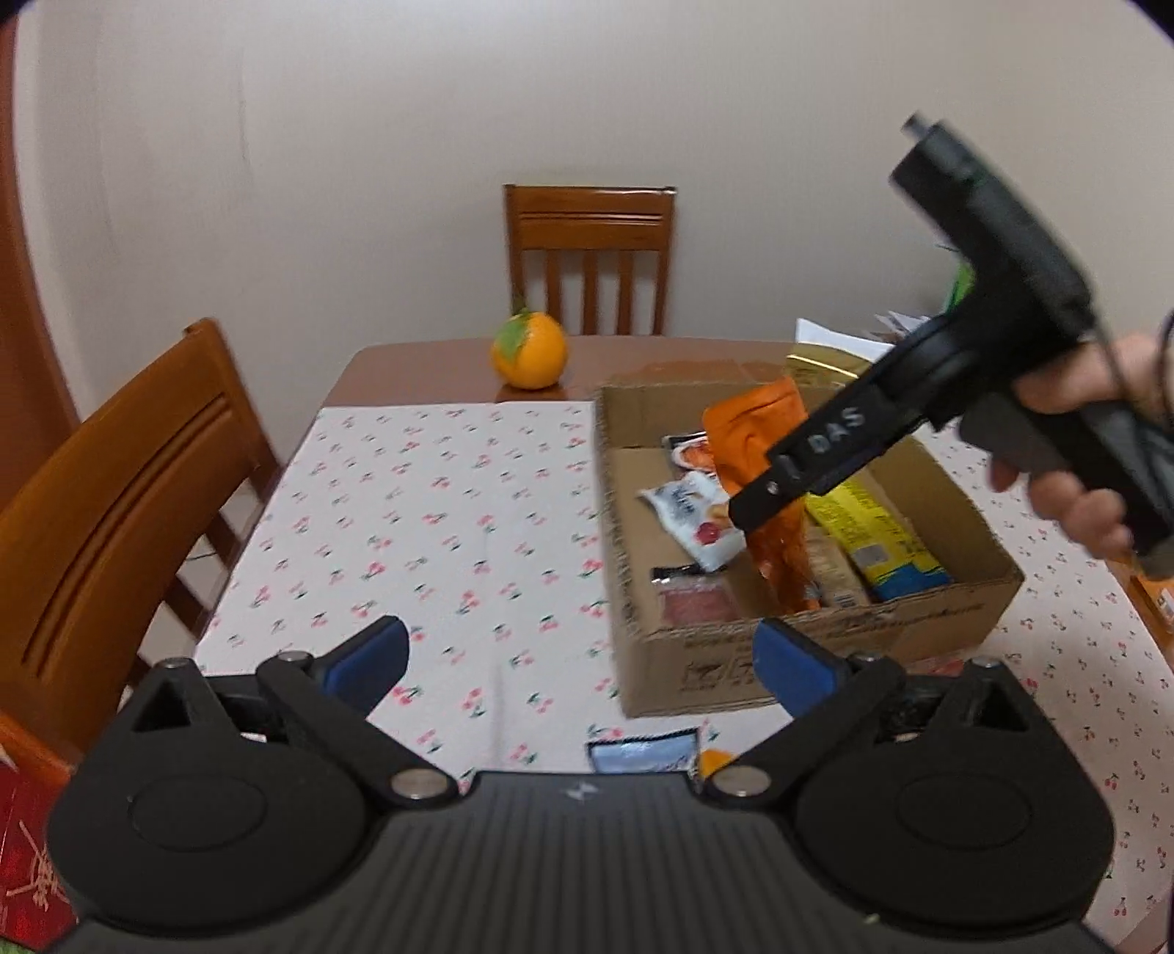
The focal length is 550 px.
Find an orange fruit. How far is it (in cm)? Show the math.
Position in the image: (527, 352)
Edges: (520, 388), (539, 313)
Size in pixels = √((539 - 520)² + (388 - 313)²) = 77 px
True size ≈ 7.9 cm
Depth = focal length × true size / size in pixels = 550 × 7.9 / 77 = 56.4 cm
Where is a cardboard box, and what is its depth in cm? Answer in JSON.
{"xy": [690, 667], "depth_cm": 24.6}
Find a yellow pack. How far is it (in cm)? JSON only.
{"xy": [894, 561], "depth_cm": 32.0}
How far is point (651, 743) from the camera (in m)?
0.253
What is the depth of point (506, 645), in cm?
31.2
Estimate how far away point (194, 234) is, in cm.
103.2
